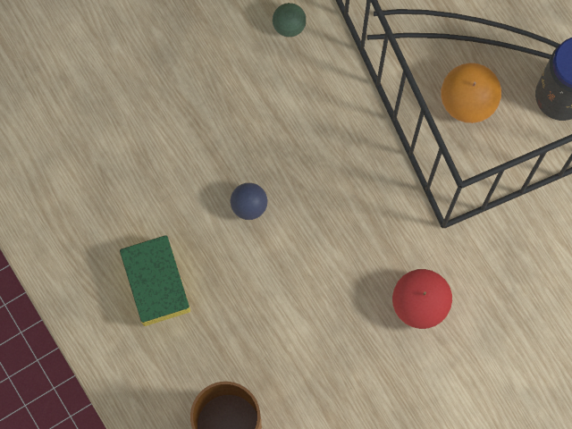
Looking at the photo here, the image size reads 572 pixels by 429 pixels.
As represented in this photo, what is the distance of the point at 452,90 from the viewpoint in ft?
6.72

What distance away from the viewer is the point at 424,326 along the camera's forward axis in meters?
2.01

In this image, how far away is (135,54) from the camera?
2.12 m

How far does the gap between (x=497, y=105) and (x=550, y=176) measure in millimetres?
105

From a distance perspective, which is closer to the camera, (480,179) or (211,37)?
(480,179)

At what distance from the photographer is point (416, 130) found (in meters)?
1.97

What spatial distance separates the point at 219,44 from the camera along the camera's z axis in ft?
6.95

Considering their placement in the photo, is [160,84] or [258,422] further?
[160,84]

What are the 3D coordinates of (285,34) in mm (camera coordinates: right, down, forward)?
(-1, -209, 2097)

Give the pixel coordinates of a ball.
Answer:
[248,201]

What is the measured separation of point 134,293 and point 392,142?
34.8 centimetres

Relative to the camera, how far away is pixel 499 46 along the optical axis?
2115 millimetres

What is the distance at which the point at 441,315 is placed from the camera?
2.00 metres

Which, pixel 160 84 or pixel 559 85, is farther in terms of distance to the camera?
pixel 160 84

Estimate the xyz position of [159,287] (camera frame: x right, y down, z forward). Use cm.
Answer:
(-14.2, 8.2, 202.3)

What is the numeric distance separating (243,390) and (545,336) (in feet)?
1.19

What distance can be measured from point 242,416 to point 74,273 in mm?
254

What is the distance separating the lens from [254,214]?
2.04 meters
